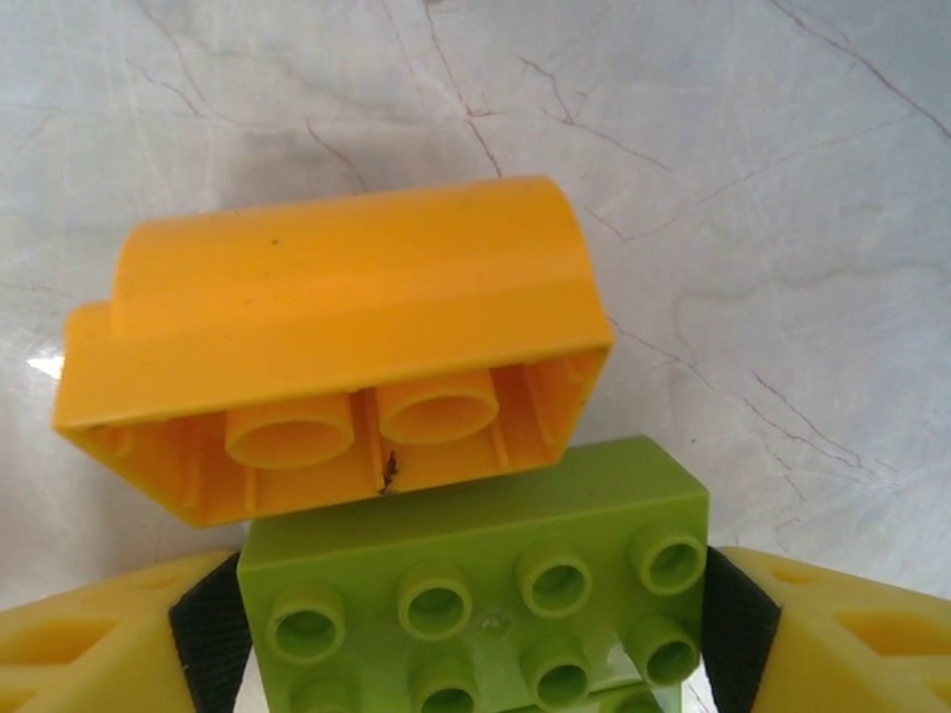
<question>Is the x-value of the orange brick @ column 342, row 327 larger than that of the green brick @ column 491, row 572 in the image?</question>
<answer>No.</answer>
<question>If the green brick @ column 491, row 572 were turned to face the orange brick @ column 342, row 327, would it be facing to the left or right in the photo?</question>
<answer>Left.</answer>
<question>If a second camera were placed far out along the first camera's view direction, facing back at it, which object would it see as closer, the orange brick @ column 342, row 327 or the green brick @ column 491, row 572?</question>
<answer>The green brick.</answer>
